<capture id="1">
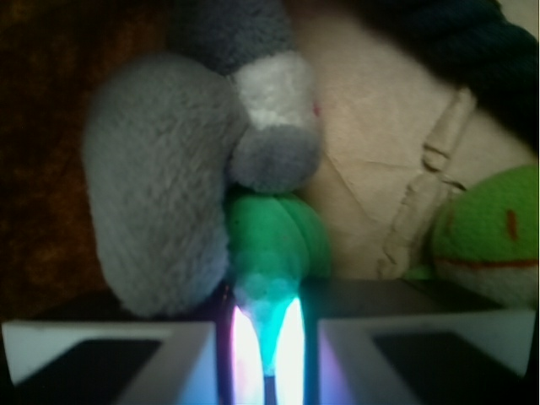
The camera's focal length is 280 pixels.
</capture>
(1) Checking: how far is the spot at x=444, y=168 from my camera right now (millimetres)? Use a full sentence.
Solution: Looking through the camera, the spot at x=444, y=168 is about 88 mm away.
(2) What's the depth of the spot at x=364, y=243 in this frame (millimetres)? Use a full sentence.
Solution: The spot at x=364, y=243 has a depth from the camera of 97 mm.
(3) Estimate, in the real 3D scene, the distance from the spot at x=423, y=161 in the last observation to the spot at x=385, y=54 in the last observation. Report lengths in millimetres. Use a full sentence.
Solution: Measured in 3D, the distance from the spot at x=423, y=161 in the last observation to the spot at x=385, y=54 in the last observation is 39 mm.
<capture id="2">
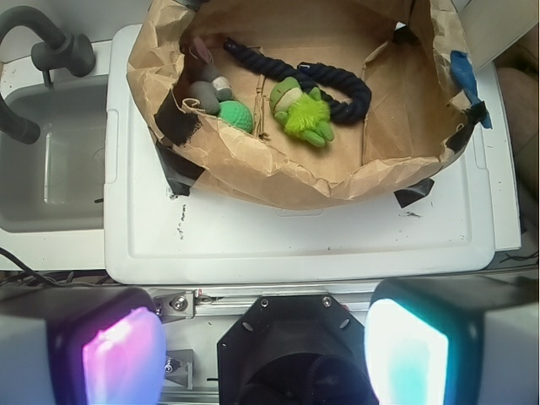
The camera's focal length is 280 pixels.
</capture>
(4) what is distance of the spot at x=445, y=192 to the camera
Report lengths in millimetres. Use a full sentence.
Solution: The camera sees the spot at x=445, y=192 at a depth of 281 mm.
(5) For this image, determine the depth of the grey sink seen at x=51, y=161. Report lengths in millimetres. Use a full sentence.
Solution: From where the picture was taken, the grey sink seen at x=51, y=161 is about 354 mm away.
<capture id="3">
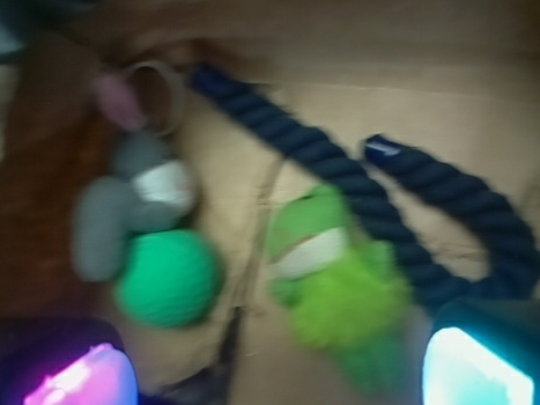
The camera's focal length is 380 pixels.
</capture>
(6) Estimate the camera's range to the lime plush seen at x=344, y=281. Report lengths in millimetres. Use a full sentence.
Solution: The distance from the camera to the lime plush seen at x=344, y=281 is 135 mm.
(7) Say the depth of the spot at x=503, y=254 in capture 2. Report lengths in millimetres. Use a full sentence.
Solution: From where the picture was taken, the spot at x=503, y=254 in capture 2 is about 285 mm away.
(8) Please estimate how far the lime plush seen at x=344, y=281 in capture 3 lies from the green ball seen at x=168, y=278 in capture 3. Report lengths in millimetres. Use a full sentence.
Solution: A string stretched from the lime plush seen at x=344, y=281 in capture 3 to the green ball seen at x=168, y=278 in capture 3 would measure 65 mm.
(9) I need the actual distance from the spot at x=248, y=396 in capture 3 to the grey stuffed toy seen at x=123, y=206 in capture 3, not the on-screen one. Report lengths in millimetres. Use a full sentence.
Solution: Between the spot at x=248, y=396 in capture 3 and the grey stuffed toy seen at x=123, y=206 in capture 3, the distance is 98 mm.
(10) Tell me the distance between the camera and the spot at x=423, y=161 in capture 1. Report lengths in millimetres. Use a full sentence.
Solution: The spot at x=423, y=161 in capture 1 is at a depth of 90 mm.
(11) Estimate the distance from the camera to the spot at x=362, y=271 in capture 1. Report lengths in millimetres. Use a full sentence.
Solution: The camera sees the spot at x=362, y=271 in capture 1 at a depth of 98 mm.
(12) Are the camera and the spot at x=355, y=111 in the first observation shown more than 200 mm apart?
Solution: no
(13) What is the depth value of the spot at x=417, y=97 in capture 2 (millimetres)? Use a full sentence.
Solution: The picture puts the spot at x=417, y=97 in capture 2 at a depth of 272 mm.
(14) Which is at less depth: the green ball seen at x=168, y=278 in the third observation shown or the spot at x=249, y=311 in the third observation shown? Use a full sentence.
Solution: Of the green ball seen at x=168, y=278 in the third observation shown and the spot at x=249, y=311 in the third observation shown, the lower depth value goes to the green ball seen at x=168, y=278 in the third observation shown.
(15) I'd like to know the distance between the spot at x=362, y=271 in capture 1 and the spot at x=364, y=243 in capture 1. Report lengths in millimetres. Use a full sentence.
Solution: From the spot at x=362, y=271 in capture 1 to the spot at x=364, y=243 in capture 1 it is 10 mm.
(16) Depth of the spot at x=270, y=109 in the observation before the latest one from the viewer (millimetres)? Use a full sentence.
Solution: In camera coordinates, the spot at x=270, y=109 in the observation before the latest one has a depth of 289 mm.
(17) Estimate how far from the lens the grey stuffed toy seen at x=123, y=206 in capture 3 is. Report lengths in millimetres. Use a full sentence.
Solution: The camera is separated from the grey stuffed toy seen at x=123, y=206 in capture 3 by 144 mm.
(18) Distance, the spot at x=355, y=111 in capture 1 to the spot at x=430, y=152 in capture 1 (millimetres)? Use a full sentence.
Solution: From the spot at x=355, y=111 in capture 1 to the spot at x=430, y=152 in capture 1 it is 28 mm.
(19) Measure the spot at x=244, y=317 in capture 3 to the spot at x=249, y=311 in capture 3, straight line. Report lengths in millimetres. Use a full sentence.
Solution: The straight-line distance between the spot at x=244, y=317 in capture 3 and the spot at x=249, y=311 in capture 3 is 3 mm.
